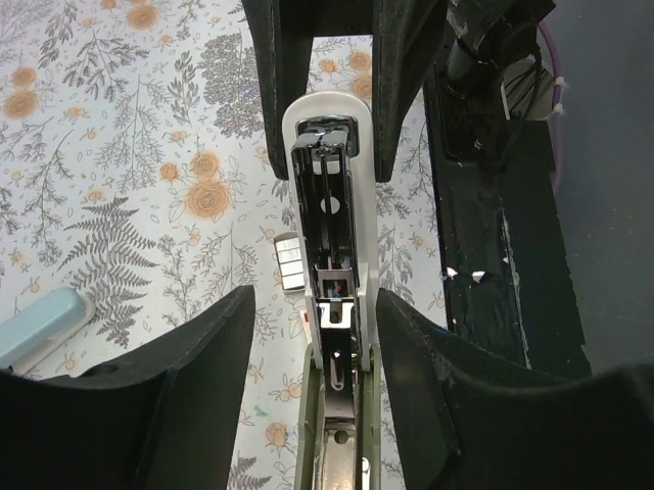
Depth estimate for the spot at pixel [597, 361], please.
about 14.0 inches
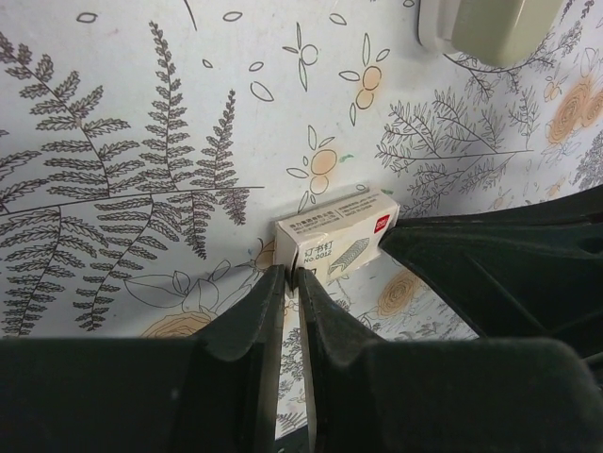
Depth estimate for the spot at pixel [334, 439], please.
about 2.5 inches
